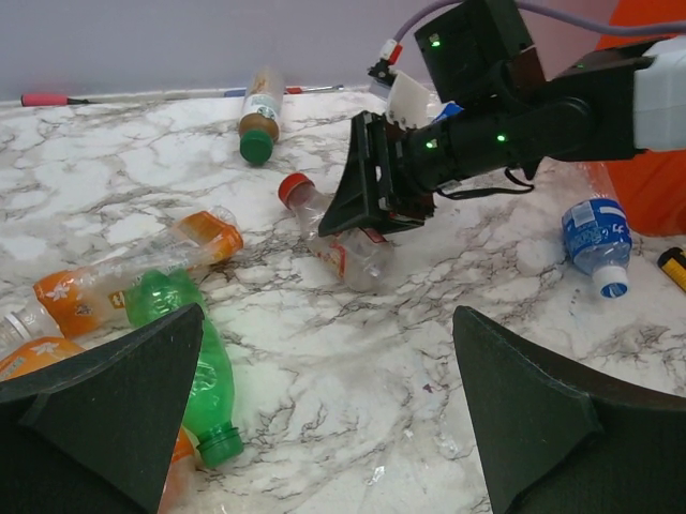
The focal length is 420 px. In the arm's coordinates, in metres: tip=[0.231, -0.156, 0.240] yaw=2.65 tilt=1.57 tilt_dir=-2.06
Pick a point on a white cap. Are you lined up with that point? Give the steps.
White cap: at (611, 278)
Where the gripper would land if it went straight down: (301, 475)
Gap right in the image ≈ 0.307 m
Gap up in the image ≈ 0.183 m
Image right, in the arm's axes = (cos(yaw), sin(yaw)) = (cos(2.65), sin(2.65)) = (-0.882, 0.472)
Image up, in the arm's axes = (-sin(yaw), cos(yaw)) = (-0.472, -0.882)
Move = gap right × image right + gap up × image up = 0.307 × (-0.882, 0.472) + 0.183 × (-0.472, -0.882) = (-0.357, -0.017) m
Goal = tip + move = (0.231, -0.156) + (-0.357, -0.017) = (-0.126, -0.173) m
Distance to move = √((-0.357)² + (-0.017)²) = 0.357 m
Lined up (within 0.02 m)? 0.357 ≥ 0.02, so no
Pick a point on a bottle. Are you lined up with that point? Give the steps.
Bottle: at (358, 254)
Where the gripper would land if it went straight down: (301, 475)
Gap right in the image ≈ 0.043 m
Gap up in the image ≈ 0.193 m
Image right, in the arm's axes = (cos(yaw), sin(yaw)) = (cos(2.65), sin(2.65)) = (-0.882, 0.472)
Image up, in the arm's axes = (-sin(yaw), cos(yaw)) = (-0.472, -0.882)
Move = gap right × image right + gap up × image up = 0.043 × (-0.882, 0.472) + 0.193 × (-0.472, -0.882) = (-0.129, -0.150) m
Goal = tip + move = (0.231, -0.156) + (-0.129, -0.150) = (0.102, -0.306) m
Distance to move = √((-0.129)² + (-0.150)²) = 0.198 m
Lined up (within 0.02 m)? 0.198 ≥ 0.02, so no
